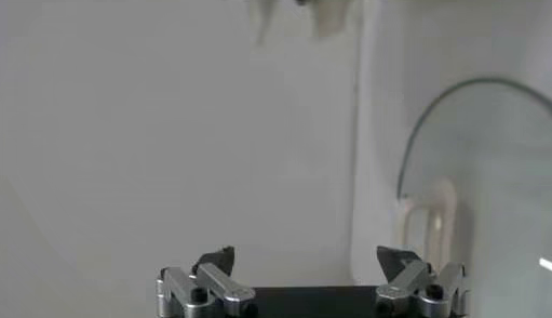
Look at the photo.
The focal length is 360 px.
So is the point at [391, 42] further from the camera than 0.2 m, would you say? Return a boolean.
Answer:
true
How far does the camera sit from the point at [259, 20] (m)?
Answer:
roughly 0.273 m
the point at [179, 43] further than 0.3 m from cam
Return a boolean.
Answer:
true
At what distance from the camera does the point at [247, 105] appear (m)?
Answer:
roughly 0.618 m
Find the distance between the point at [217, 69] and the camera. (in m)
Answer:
roughly 0.603 m
